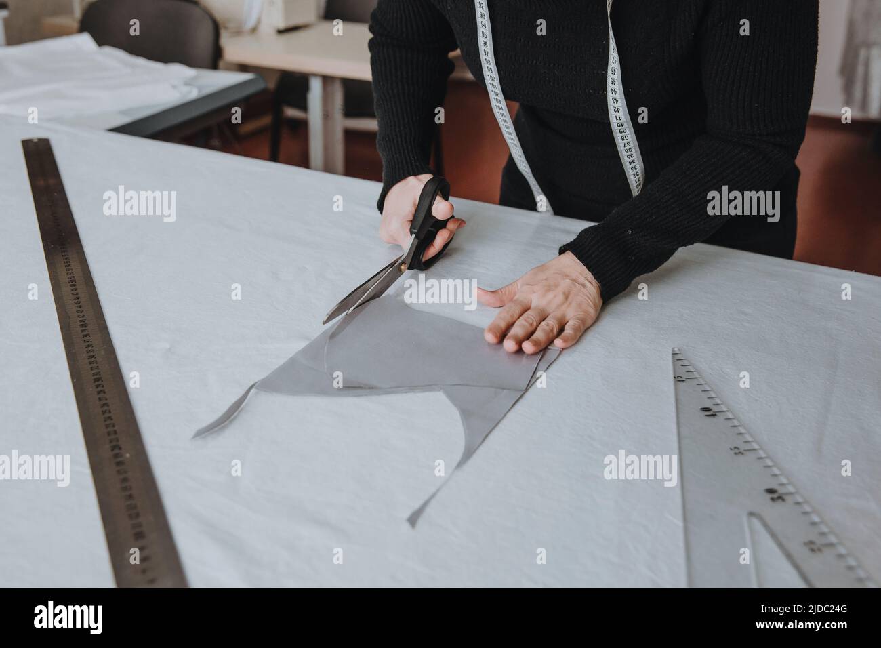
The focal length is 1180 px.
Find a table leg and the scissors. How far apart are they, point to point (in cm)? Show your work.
Table leg: at (326, 125), depth ≈ 325.6 cm
Scissors: at (410, 257), depth ≈ 149.3 cm
Offset in the image plane ≈ 53.9 cm
Depth offset = 325.6 − 149.3 = 176.3 cm
Straight-line distance = √(offset in the image plane² + depth offset²) = √(53.9² + 176.3²) = 184.4 cm
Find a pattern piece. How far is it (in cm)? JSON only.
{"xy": [408, 367], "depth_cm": 131.6}
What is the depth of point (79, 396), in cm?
125.3
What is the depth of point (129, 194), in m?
1.719
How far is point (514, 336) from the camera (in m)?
1.352
